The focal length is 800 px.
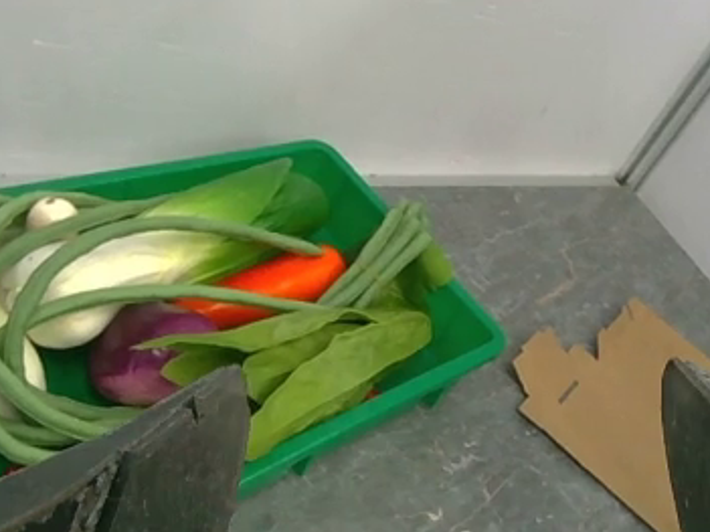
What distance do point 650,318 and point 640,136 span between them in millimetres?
302

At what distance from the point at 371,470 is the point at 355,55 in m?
0.355

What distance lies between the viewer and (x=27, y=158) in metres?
0.636

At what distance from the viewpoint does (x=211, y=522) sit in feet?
0.429

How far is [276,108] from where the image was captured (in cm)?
70.0

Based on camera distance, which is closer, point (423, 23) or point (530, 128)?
point (423, 23)

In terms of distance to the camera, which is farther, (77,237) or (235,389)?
(77,237)

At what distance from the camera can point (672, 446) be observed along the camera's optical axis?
136 mm

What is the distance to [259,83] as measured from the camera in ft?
2.215

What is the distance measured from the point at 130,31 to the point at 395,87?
0.806 ft

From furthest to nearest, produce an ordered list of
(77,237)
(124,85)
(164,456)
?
(124,85) → (77,237) → (164,456)

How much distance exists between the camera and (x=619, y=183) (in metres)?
1.015

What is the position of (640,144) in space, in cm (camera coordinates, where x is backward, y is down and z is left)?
(-99.1, -15.8, -36.8)

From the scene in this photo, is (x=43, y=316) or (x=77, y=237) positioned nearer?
(x=43, y=316)

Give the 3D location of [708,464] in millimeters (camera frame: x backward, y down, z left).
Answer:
(-114, 30, -54)

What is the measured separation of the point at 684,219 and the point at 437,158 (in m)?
0.356

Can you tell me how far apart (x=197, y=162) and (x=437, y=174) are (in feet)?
1.034

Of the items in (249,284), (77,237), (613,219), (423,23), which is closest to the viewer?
(77,237)

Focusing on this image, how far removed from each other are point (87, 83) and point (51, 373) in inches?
8.94

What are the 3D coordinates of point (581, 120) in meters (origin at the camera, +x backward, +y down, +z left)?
(-0.898, -0.169, -0.263)

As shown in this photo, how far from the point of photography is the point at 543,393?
25.61 inches

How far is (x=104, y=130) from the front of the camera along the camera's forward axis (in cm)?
64.6

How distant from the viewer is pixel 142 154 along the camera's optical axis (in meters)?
0.676
